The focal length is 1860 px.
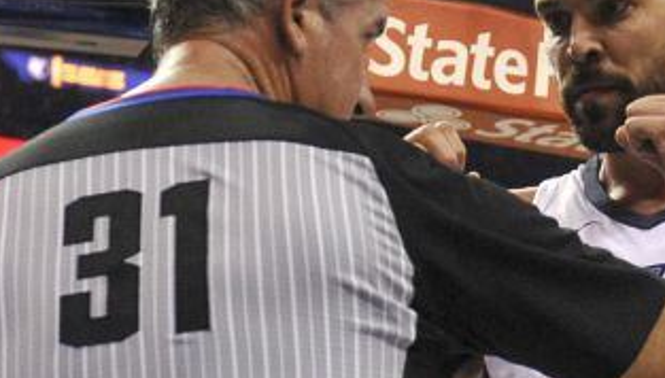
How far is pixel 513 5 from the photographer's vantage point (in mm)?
19976

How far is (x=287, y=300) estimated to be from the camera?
6.13ft

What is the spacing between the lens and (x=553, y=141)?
21.0ft

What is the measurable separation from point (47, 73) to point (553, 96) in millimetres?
16486

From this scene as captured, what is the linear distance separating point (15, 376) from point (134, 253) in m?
0.18

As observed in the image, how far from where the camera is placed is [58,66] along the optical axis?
20.9 meters

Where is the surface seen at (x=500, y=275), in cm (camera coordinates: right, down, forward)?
(18, 9, 194)

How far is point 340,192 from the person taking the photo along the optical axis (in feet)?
6.31

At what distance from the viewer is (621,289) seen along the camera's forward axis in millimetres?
1955

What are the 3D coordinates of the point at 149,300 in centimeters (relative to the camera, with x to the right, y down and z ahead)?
(-18, 11, 186)

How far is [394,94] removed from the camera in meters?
5.81

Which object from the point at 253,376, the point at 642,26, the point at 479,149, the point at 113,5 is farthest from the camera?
the point at 479,149

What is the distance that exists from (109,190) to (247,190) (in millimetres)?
147

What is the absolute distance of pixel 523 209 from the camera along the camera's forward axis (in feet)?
6.54

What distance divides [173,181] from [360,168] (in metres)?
0.19

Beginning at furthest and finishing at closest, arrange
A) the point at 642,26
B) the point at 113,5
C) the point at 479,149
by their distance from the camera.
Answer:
1. the point at 479,149
2. the point at 113,5
3. the point at 642,26

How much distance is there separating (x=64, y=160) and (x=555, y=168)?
2084 centimetres

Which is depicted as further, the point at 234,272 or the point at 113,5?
the point at 113,5

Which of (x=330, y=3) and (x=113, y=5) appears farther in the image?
(x=113, y=5)

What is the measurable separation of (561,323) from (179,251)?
1.33 feet

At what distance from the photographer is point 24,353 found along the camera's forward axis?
1.91 m

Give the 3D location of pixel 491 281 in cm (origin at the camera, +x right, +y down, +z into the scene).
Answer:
(17, 10, 195)

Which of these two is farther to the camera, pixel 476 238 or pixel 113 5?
pixel 113 5
